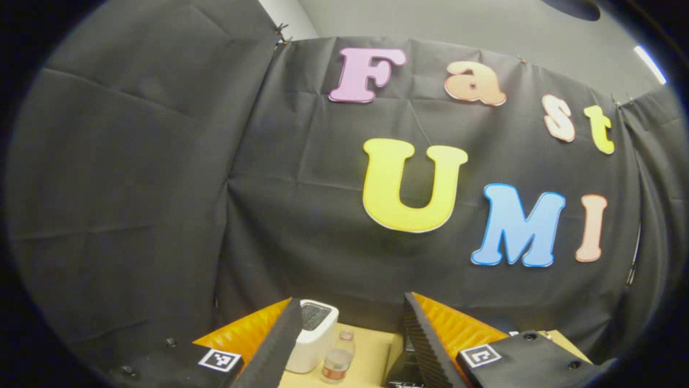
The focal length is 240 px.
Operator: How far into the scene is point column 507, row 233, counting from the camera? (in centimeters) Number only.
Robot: 64.7
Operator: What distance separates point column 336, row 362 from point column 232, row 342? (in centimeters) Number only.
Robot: 46.6
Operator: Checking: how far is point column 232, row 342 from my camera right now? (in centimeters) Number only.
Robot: 8.2
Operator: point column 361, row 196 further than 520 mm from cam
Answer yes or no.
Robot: Yes.
